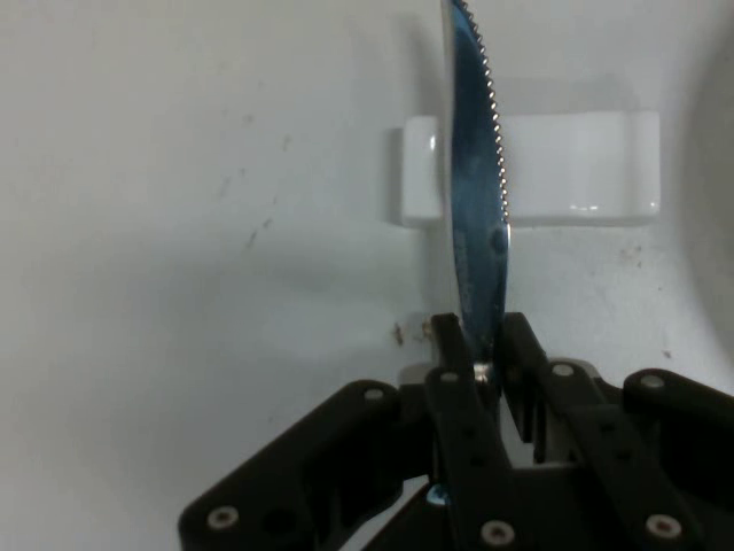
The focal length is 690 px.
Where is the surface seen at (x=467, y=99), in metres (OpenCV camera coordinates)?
(0.025, -0.045, 0.177)

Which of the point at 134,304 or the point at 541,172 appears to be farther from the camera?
the point at 134,304

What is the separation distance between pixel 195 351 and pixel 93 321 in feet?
0.119

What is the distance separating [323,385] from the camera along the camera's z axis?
220mm

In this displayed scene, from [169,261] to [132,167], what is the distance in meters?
0.034

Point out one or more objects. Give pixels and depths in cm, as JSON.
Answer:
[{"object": "serrated knife", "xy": [475, 230], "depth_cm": 18.4}]

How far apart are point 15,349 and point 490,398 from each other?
0.158m

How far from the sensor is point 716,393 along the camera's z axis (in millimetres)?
141

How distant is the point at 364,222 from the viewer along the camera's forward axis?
0.221 metres

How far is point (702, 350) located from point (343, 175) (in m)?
0.120

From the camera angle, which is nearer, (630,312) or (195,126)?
(630,312)

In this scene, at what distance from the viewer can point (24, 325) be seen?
0.767 feet

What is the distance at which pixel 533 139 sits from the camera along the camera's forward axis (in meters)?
0.199

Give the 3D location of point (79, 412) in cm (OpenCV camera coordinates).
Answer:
(-9.5, 4.5, 23.0)

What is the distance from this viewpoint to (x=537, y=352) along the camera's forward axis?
16.6 centimetres

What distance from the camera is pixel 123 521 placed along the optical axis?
0.226 m

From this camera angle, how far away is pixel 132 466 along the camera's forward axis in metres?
0.227
